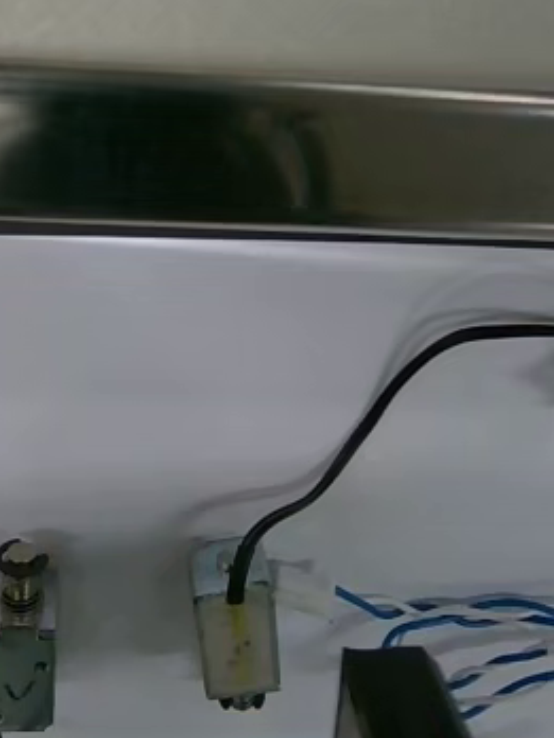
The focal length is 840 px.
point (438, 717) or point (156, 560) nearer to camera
Point (438, 717)
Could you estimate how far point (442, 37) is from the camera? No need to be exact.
0.09 m
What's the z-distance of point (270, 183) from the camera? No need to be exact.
0.07 m
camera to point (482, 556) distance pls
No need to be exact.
0.13 m
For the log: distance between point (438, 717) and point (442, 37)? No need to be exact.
0.08 m
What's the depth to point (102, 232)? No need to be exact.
0.09 m
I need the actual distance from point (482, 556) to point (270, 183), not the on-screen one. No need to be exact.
0.08 m
